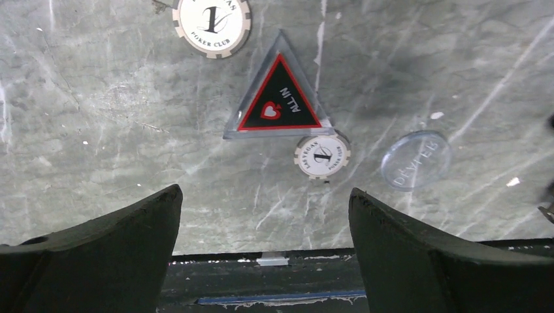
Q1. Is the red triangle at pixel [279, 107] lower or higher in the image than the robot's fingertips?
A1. higher

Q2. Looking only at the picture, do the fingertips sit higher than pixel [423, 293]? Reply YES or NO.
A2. YES

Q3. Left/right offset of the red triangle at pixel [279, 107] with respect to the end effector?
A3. 0.8 cm right

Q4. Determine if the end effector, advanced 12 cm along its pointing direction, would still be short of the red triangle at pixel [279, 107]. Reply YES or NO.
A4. NO

